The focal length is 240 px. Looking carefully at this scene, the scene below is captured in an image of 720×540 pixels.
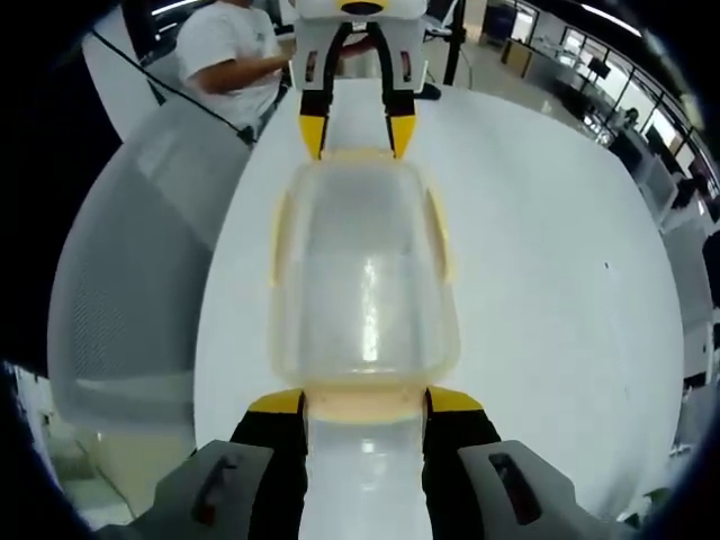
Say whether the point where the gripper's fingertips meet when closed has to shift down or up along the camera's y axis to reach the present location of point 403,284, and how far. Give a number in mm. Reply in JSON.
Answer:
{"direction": "up", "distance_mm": 50}

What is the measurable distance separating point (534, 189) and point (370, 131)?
285 millimetres

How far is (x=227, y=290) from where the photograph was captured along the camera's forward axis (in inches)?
9.25

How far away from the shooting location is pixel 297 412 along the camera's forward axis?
0.275 ft

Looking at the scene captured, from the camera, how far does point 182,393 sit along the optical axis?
19.7cm

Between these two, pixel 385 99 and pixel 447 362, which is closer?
pixel 385 99

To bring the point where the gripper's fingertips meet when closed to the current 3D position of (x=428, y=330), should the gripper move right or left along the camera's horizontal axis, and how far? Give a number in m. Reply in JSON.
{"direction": "right", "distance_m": 0.040}

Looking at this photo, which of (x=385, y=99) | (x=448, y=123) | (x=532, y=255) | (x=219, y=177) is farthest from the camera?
(x=448, y=123)

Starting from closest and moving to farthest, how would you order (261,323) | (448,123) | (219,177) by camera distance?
1. (261,323)
2. (219,177)
3. (448,123)

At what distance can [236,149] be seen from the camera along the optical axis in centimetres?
32.2

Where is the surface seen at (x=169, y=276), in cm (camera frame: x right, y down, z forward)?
(-24.0, -0.1, 22.1)

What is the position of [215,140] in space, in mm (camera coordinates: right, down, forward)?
(-257, -237, 302)

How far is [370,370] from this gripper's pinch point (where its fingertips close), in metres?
0.043

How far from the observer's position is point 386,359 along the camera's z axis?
0.566 ft

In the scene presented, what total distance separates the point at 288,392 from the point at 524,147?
0.526 m

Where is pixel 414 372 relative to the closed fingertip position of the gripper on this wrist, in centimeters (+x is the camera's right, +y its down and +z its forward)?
(2.7, 1.8, 4.3)

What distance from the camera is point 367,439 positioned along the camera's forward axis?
0.595ft

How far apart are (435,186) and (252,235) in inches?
9.40

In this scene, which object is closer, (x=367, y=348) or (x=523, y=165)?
(x=367, y=348)

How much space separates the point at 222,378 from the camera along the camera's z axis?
200mm

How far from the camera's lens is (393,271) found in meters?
0.200

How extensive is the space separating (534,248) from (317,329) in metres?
0.281

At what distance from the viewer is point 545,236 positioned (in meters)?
0.261

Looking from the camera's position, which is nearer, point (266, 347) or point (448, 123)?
point (266, 347)

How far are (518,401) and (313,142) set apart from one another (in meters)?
0.316

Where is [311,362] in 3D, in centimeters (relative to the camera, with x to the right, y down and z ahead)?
(-4.1, 6.6, 17.3)

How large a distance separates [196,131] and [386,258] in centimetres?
38.5
